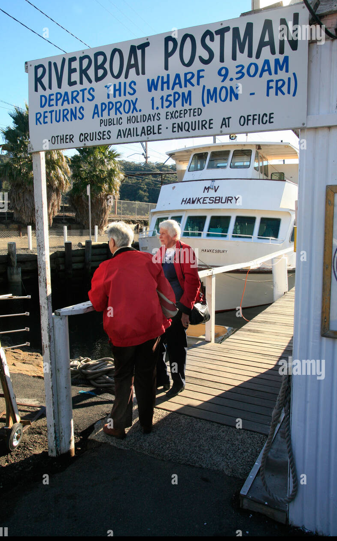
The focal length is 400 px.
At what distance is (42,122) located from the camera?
2.91 metres

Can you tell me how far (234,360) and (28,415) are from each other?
7.95 ft

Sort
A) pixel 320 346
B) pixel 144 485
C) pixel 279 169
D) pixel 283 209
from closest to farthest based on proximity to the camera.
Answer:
pixel 320 346
pixel 144 485
pixel 283 209
pixel 279 169

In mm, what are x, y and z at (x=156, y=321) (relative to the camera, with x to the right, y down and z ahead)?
(-91, 379, 2914)

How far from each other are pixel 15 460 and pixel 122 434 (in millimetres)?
768

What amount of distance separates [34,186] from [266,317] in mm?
5269

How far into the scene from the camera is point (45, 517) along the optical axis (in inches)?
87.8

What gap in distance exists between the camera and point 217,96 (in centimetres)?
232

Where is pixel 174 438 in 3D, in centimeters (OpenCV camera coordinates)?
(4, 129, 302)

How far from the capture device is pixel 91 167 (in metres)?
27.0

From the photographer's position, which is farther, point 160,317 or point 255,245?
point 255,245

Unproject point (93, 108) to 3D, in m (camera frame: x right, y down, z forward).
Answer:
(-0.51, -1.10, 2.72)

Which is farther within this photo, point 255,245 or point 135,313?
point 255,245

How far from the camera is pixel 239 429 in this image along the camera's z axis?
3.15m

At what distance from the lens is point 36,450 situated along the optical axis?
9.64 feet

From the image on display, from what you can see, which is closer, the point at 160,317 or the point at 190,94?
the point at 190,94

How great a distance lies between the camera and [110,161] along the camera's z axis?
27.5 meters

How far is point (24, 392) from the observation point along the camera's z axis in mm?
4144

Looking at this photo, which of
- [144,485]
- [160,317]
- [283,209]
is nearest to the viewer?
[144,485]

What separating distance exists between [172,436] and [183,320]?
1090 millimetres

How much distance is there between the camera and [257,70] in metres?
2.20

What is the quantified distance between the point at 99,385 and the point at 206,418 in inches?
49.8
